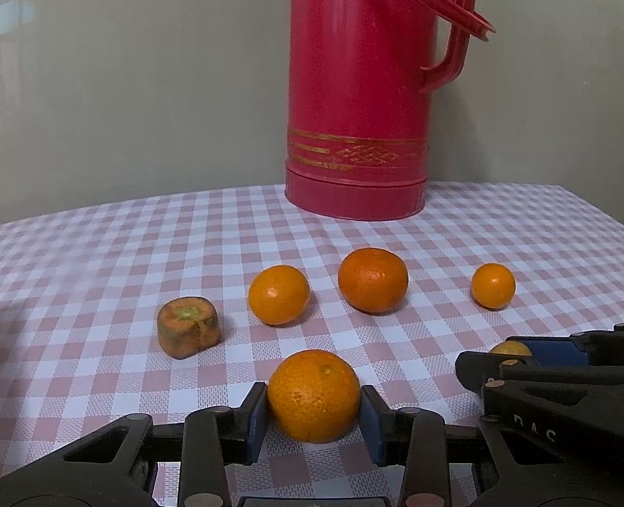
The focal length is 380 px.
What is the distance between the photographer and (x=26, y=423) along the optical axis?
0.135 m

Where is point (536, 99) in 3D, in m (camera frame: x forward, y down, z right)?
(0.481, -0.254, 0.347)

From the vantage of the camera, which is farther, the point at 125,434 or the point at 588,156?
the point at 588,156

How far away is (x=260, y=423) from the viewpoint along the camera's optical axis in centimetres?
11.6

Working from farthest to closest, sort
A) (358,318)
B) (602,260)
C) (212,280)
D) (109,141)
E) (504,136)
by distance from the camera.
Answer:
(504,136), (109,141), (602,260), (212,280), (358,318)

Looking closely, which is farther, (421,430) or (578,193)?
(578,193)

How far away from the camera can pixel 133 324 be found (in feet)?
0.688

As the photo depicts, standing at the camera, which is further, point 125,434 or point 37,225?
point 37,225

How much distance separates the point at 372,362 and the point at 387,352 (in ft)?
0.040

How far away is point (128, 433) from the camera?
7.9cm

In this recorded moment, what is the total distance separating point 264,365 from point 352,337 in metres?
0.052

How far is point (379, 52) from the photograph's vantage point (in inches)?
11.23

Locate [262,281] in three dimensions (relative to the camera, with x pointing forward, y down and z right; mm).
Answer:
(206, 15, -27)

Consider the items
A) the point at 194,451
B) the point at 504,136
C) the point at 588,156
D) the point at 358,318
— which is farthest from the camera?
the point at 588,156

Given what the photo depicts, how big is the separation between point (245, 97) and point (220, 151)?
0.073 meters

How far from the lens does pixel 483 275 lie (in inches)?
8.92

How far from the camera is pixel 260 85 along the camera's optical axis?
416 millimetres

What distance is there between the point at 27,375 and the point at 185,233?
18.6 cm

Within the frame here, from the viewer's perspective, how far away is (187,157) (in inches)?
17.22

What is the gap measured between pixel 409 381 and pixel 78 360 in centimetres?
18.2

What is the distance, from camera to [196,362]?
18.4 cm

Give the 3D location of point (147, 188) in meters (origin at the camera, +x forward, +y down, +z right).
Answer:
(0.442, -0.086, -0.207)

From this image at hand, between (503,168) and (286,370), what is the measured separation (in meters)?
0.528
